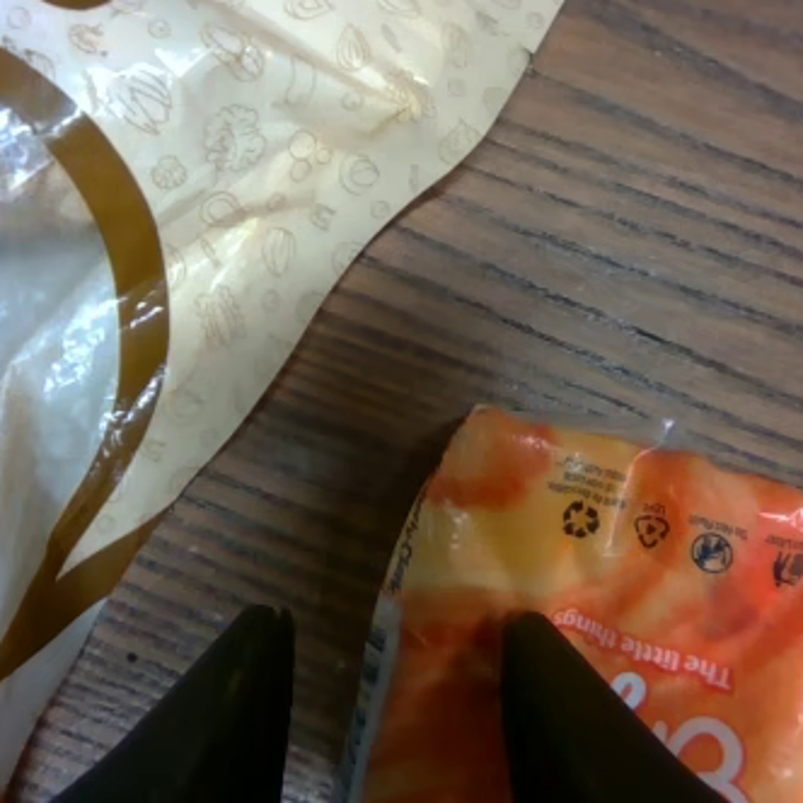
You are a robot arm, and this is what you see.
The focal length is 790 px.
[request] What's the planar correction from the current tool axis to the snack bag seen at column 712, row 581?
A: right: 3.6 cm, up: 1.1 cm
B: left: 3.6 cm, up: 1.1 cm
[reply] A
